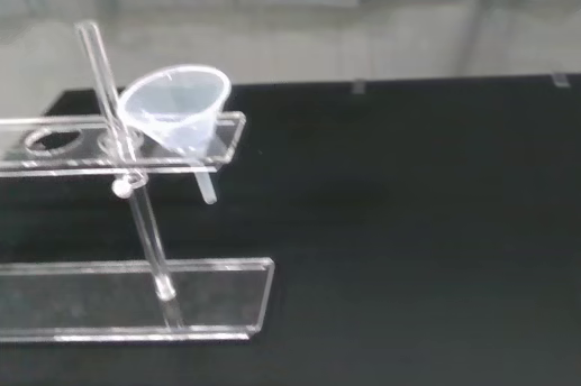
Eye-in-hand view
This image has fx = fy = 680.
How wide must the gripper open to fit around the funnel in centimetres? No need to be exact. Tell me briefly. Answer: Approximately 7 cm.
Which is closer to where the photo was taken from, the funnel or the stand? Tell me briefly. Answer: Looks like the funnel.
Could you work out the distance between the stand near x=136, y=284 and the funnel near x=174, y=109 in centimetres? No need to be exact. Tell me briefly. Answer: Around 22 cm, point to point.
